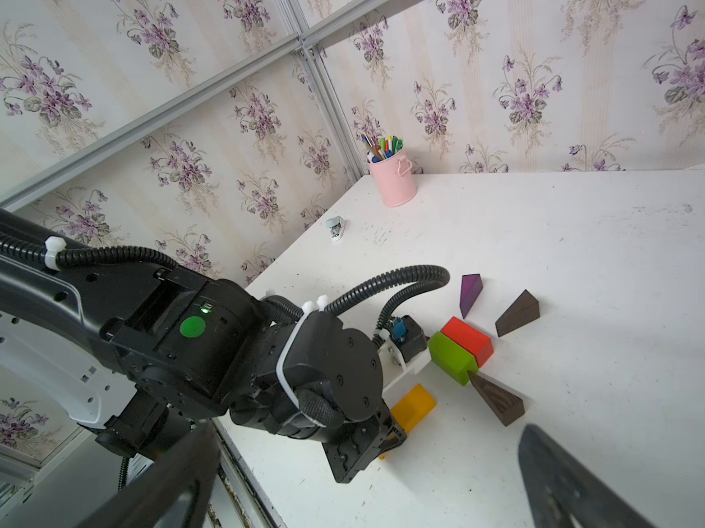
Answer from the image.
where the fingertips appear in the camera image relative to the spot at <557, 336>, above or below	below
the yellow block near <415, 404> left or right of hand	right
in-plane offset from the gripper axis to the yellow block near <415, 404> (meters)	right by 0.07, then down by 0.22
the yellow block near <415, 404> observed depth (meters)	0.38
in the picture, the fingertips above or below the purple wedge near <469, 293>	below
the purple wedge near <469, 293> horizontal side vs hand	right
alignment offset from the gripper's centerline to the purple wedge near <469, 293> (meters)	right by 0.15, then down by 0.14
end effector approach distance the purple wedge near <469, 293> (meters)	0.32
